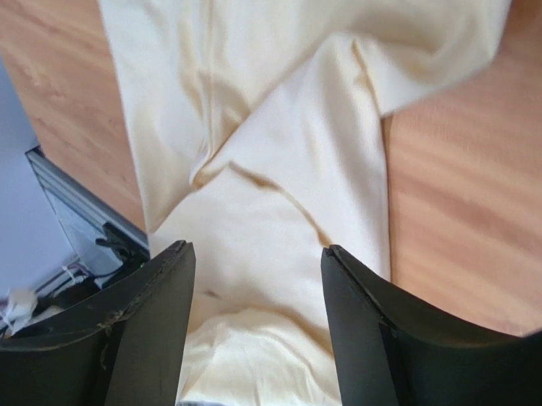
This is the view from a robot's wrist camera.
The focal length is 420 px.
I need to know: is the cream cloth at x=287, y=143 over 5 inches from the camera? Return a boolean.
true

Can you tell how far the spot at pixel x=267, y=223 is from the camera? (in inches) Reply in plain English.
It's about 13.2 inches away.

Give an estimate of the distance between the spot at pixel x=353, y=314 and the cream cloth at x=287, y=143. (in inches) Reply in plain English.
Best guess: 7.1 inches.

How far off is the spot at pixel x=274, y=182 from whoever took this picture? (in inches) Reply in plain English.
11.8 inches or so.

